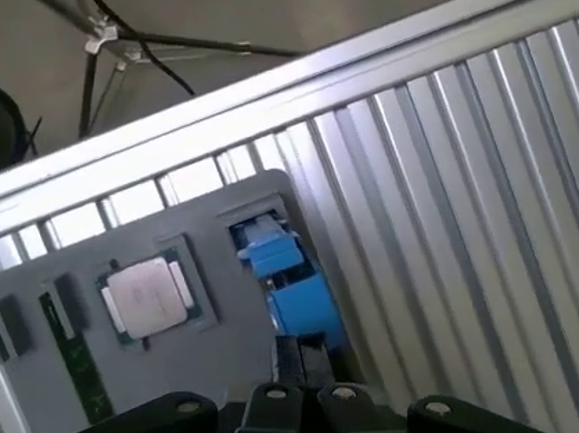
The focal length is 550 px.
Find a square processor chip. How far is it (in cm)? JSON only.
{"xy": [143, 295], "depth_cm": 32.2}
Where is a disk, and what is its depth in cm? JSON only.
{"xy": [292, 292], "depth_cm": 18.6}
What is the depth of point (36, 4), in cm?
112.9
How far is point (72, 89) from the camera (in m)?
1.128
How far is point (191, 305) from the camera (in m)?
0.325
